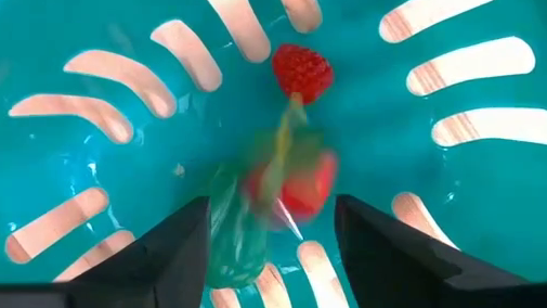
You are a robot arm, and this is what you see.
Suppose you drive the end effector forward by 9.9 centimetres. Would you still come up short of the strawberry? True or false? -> False.
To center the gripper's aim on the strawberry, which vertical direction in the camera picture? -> Up.
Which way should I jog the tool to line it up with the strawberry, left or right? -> Right.
